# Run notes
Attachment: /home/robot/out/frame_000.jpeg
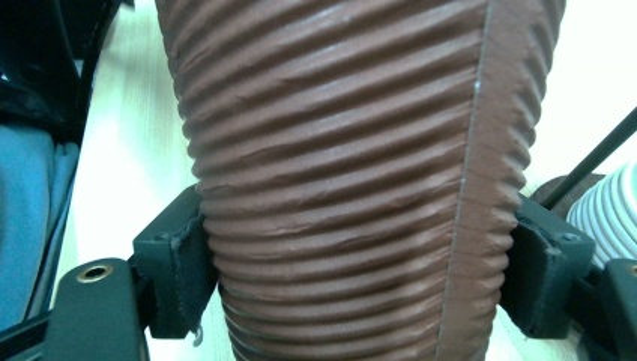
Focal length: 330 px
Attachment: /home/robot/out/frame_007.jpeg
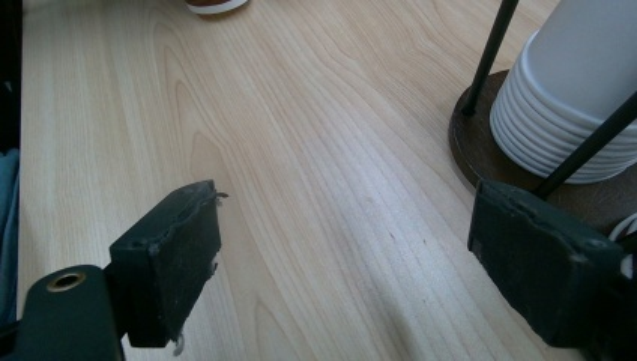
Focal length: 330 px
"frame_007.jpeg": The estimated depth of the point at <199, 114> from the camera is 24.1 centimeters.
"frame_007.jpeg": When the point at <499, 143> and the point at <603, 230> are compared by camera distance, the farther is the point at <499, 143>.
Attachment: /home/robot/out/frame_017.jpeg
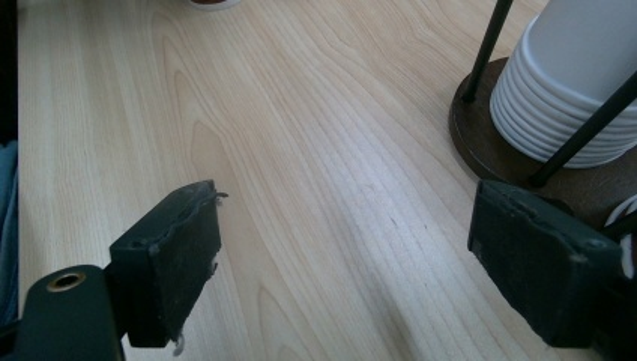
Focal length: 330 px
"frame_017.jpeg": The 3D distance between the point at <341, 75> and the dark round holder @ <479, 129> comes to 10.3 centimeters.
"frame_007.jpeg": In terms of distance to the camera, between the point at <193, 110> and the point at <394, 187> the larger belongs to the point at <193, 110>.
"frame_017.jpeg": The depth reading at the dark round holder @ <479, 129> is 19.4 centimeters.
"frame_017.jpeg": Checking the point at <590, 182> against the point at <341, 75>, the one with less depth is the point at <590, 182>.
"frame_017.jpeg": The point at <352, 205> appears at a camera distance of 19.0 centimeters.
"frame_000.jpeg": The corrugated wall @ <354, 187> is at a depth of 4.9 centimeters.
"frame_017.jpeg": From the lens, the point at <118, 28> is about 29.5 centimeters away.
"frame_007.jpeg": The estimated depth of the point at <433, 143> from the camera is 20.9 centimeters.
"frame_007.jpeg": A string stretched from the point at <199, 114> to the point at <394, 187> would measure 15.0 centimeters.
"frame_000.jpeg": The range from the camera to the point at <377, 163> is 4.8 centimeters.
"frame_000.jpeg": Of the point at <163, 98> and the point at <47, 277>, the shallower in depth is the point at <47, 277>.
